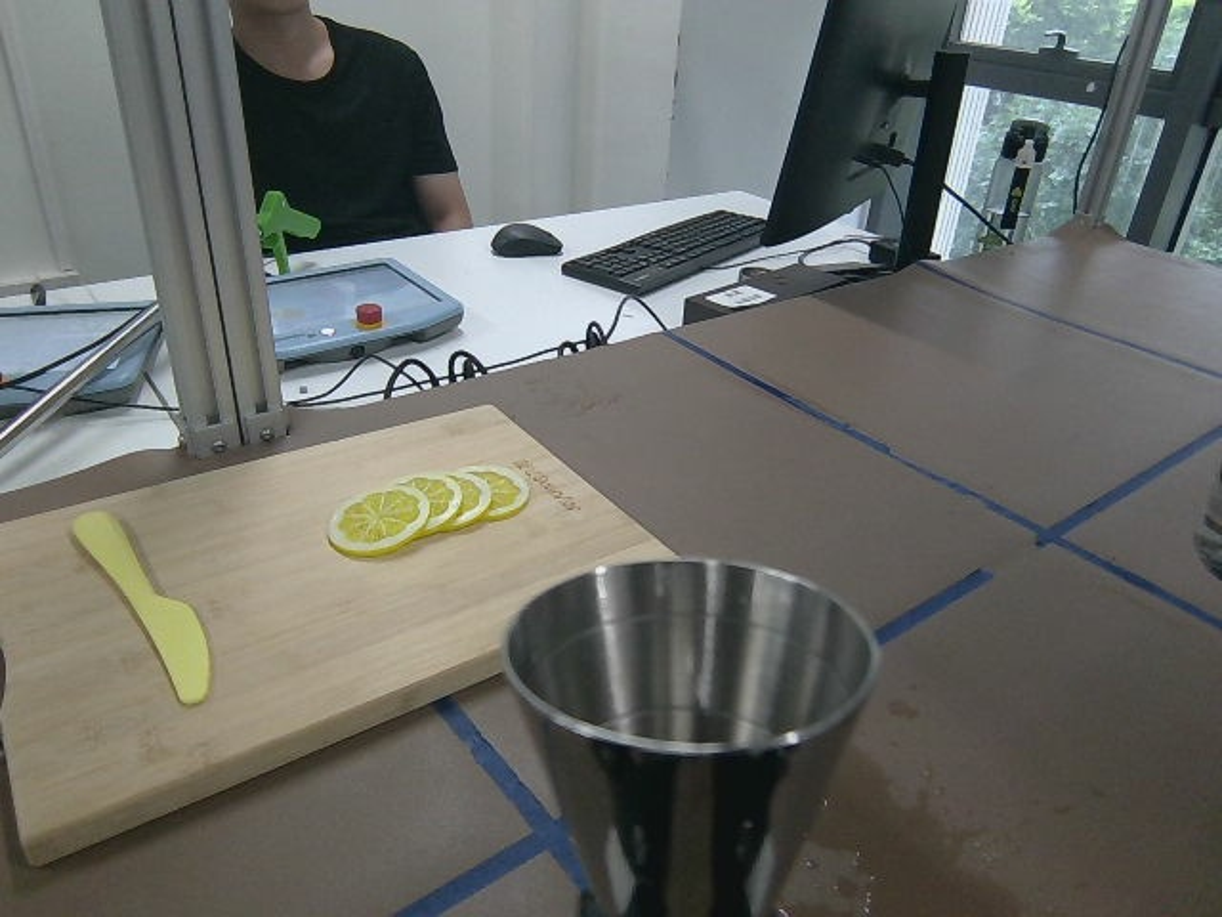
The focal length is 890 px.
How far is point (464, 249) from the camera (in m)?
1.359
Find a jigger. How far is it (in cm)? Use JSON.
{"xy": [694, 692], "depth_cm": 14.7}
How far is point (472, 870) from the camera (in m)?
0.352
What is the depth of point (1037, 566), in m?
0.552
